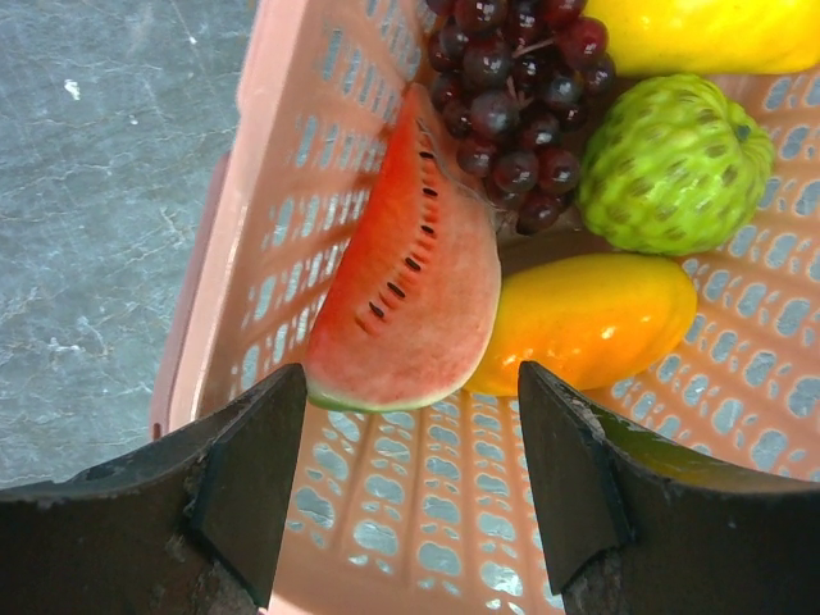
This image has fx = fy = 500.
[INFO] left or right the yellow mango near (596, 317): right
